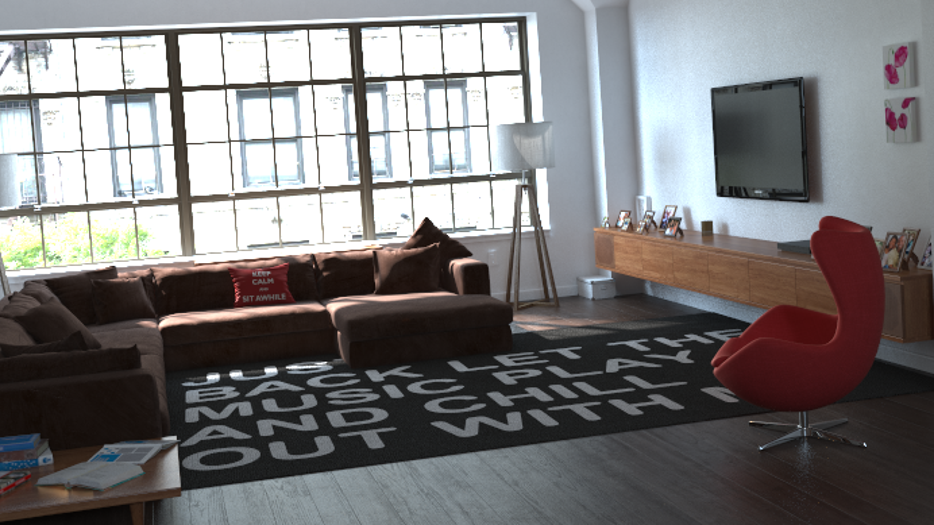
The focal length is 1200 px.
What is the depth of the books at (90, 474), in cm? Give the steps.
Edges: (38, 486), (143, 470)
Actual size ≈ 40.8 cm
Size in pixels = √((143 - 38)² + (486 - 470)²) = 106 px
Distance = focal length · actual size / size in pixels = 1200 · 40.8 / 106 = 461.9 cm
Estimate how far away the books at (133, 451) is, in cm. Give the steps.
Edges: (92, 456), (172, 446)
Actual size ≈ 33.6 cm
Size in pixels = √((172 - 92)² + (456 - 446)²) = 81 px
Distance = focal length · actual size / size in pixels = 1200 · 33.6 / 81 = 497.8 cm
